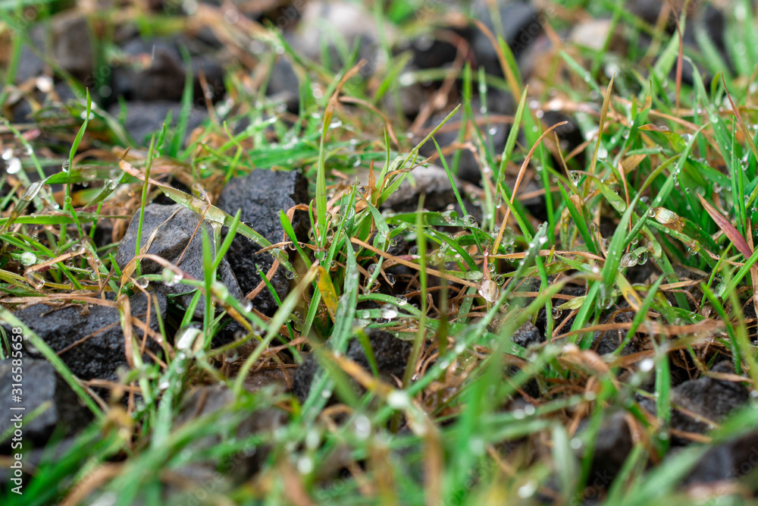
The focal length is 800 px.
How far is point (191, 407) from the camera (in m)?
0.142
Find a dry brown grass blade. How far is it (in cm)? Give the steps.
Pixel: (518, 183)
Endpoints: (490, 253), (557, 123)
Size in the image = sqrt((557 - 490)^2 + (253 - 123)^2) = 146 px
Actual size: about 3.1 cm
Distance = focal length * actual size / size in the image = 800 * 3.1 / 146 = 17.0 cm
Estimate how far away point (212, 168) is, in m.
0.199
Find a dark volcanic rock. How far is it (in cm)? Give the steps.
Pixel: (92, 328)
Endpoints: (16, 316), (158, 330)
Size in the image = sqrt((158 - 16)^2 + (330 - 316)^2) = 143 px
Actual size: about 2.8 cm
Distance = focal length * actual size / size in the image = 800 * 2.8 / 143 = 15.7 cm
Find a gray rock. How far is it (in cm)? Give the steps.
Pixel: (264, 222)
Endpoints: (255, 307), (267, 171)
Size in the image = sqrt((267 - 255)^2 + (307 - 171)^2) = 137 px
Actual size: about 3.1 cm
Distance = focal length * actual size / size in the image = 800 * 3.1 / 137 = 18.1 cm
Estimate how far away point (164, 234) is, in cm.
17.0
